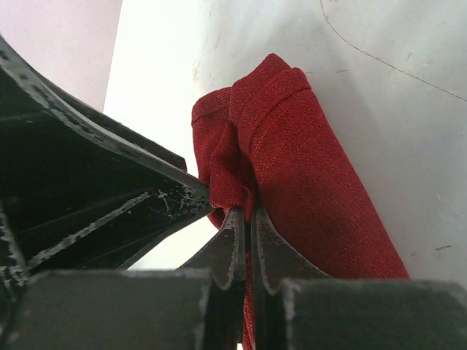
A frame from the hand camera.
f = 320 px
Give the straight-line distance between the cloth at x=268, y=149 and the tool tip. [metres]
The gap is 0.039 metres.
